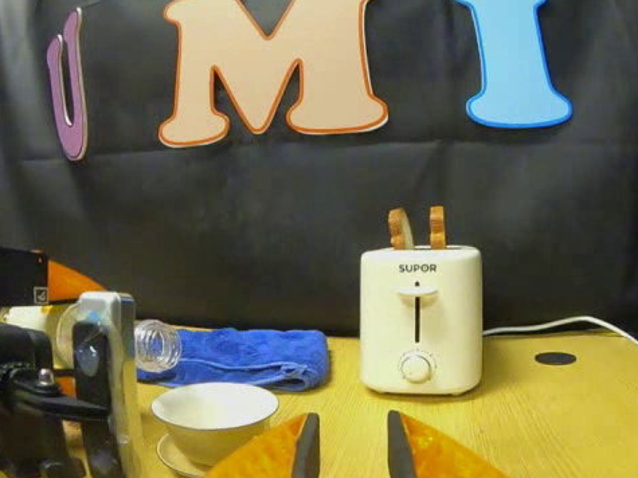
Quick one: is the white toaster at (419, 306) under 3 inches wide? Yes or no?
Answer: no
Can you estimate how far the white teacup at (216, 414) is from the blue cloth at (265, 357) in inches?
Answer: 8.3 inches
